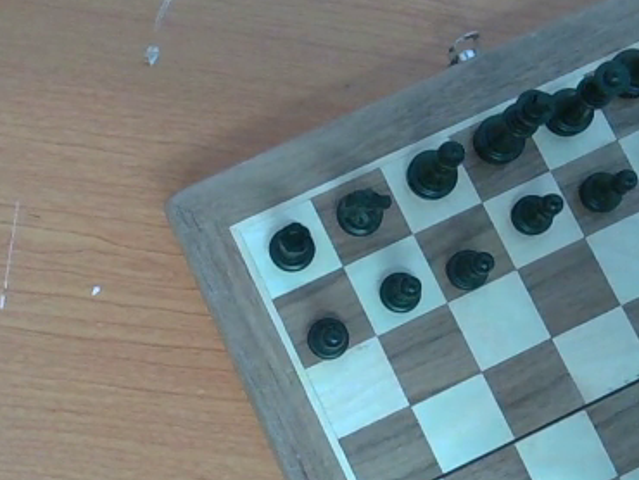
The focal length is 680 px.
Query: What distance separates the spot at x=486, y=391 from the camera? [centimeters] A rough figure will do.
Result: About 26 cm from the camera.
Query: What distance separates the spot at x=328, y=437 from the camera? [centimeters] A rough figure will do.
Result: About 25 cm from the camera.
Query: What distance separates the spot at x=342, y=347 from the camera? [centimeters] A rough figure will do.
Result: About 26 cm from the camera.
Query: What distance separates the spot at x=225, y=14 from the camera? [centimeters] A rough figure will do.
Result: About 31 cm from the camera.
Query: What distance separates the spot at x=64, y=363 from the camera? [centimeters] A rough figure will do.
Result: About 27 cm from the camera.
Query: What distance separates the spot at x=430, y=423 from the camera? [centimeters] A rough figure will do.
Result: About 26 cm from the camera.
